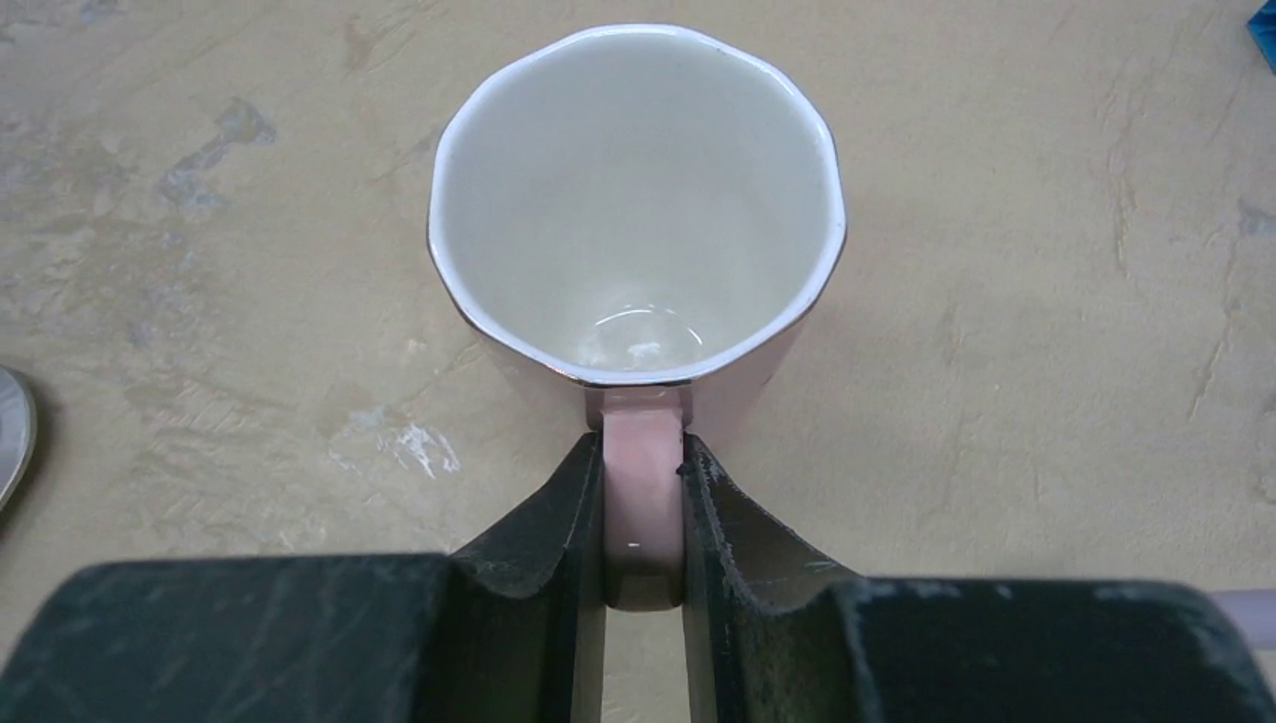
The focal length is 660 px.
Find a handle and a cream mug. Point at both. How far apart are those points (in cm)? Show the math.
Handle: at (644, 553), depth ≈ 11.4 cm
Cream mug: at (640, 211), depth ≈ 17.1 cm
Offset in the image plane ≈ 7.3 cm
Depth offset = 17.1 - 11.4 = 5.7 cm
Total distance = √(offset in the image plane² + depth offset²) = √(7.3² + 5.7²) = 9.3 cm
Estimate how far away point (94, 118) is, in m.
0.28
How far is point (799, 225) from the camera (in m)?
0.14
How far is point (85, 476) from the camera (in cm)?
22.3
